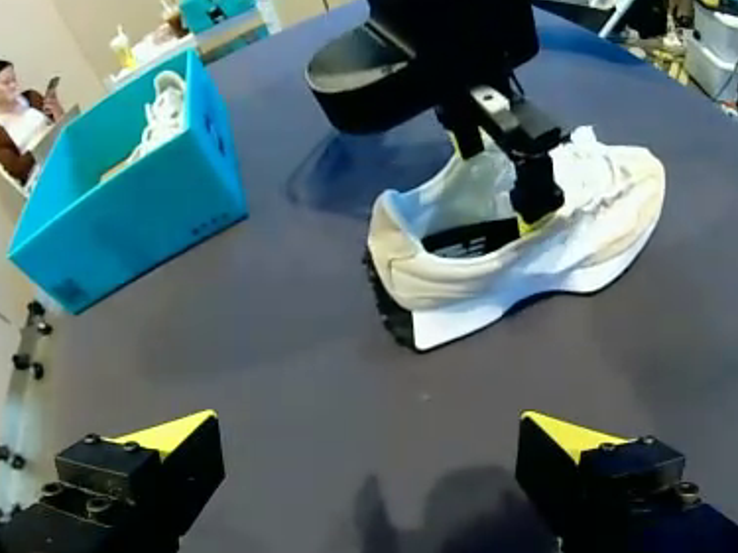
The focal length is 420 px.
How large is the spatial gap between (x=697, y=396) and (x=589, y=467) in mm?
270

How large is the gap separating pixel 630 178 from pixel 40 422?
2.304 feet

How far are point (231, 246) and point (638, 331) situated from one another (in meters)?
0.43

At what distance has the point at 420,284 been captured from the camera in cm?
27.6

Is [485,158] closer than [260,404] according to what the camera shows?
Yes

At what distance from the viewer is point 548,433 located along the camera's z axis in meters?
0.10

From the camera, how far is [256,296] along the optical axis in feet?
1.35

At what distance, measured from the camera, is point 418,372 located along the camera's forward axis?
0.32m

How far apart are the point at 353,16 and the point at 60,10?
221.0 cm

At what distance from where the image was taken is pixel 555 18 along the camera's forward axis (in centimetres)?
61.5

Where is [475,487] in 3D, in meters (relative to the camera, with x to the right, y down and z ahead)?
(0.074, 0.148, 0.260)

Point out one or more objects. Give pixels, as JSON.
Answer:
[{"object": "pale cream lace-up sneaker", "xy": [583, 223]}]

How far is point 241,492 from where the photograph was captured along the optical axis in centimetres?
29.6

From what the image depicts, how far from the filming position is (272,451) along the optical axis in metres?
0.31

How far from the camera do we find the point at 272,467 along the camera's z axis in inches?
11.98

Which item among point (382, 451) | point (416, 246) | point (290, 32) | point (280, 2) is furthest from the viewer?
point (280, 2)

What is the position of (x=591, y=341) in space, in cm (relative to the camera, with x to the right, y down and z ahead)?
(17.6, 5.3, 29.4)

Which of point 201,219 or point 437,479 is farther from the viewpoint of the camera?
point 201,219
